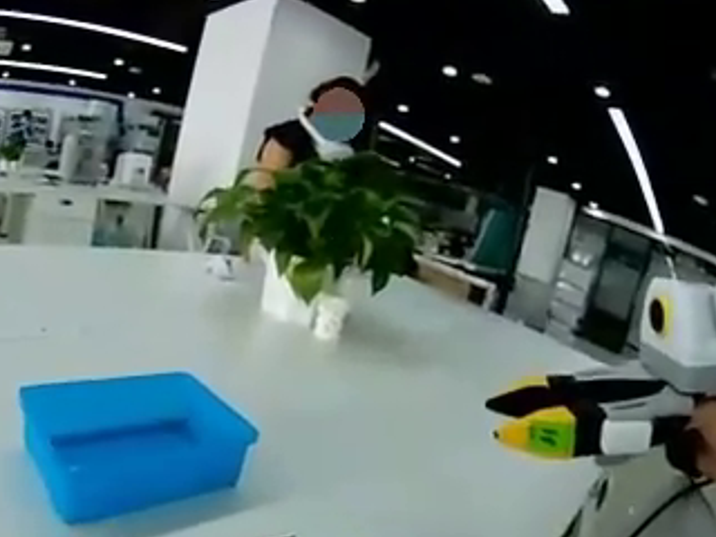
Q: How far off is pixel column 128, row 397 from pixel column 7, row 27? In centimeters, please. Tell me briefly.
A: From pixel column 7, row 27 to pixel column 128, row 397 it is 598.3 cm.
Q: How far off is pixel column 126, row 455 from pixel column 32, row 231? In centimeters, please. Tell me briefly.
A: From pixel column 32, row 231 to pixel column 126, row 455 it is 270.9 cm.
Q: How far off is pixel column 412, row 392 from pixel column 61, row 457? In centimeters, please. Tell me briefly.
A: From pixel column 61, row 457 to pixel column 412, row 392 it is 52.3 cm.
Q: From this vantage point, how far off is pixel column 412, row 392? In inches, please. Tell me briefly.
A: Pixel column 412, row 392 sits 27.9 in from the camera.
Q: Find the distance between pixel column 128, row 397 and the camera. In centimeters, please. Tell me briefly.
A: The distance from the camera to pixel column 128, row 397 is 37.2 cm.
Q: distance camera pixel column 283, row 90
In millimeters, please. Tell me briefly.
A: The camera sees pixel column 283, row 90 at a depth of 3496 mm.
